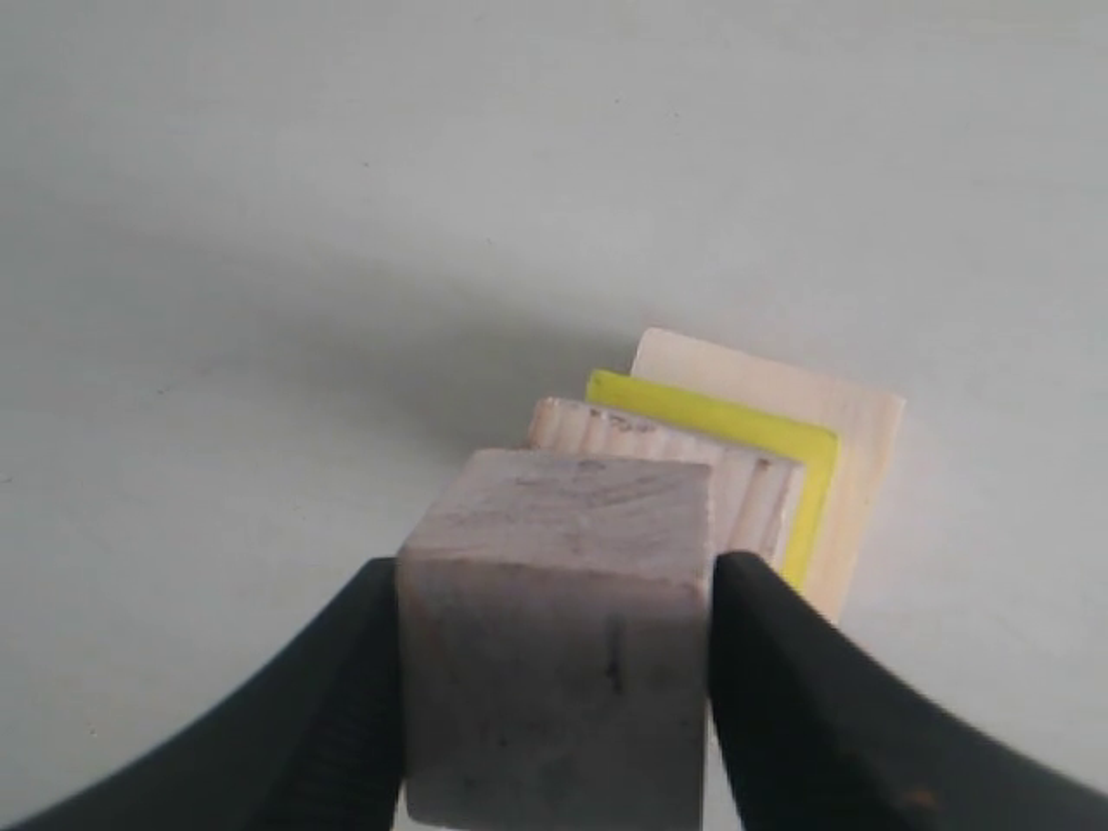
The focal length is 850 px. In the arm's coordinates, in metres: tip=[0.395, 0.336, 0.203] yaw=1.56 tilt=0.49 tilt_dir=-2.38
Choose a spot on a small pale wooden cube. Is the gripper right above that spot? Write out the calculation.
Small pale wooden cube: at (551, 579)
Spot straight below the gripper: (562, 622)
Offset right in the picture ≈ 0.005 m
Offset up in the picture ≈ 0.011 m
Picture right, in the arm's axes = (cos(yaw), sin(yaw)) = (cos(1.56), sin(1.56)) = (0.011, 1.000)
Picture up, in the arm's axes = (-sin(yaw), cos(yaw)) = (-1.000, 0.011)
Move = offset right · picture right + offset up · picture up = 0.005 · (0.011, 1.000) + 0.011 · (-1.000, 0.011) = (-0.011, 0.005) m
Target = tip + move = (0.395, 0.336) + (-0.011, 0.005) = (0.384, 0.341) m
Length of the move = √((-0.011)² + 0.005²) = 0.012 m
Lined up (within 0.02 m)? 0.012 < 0.02, so yes
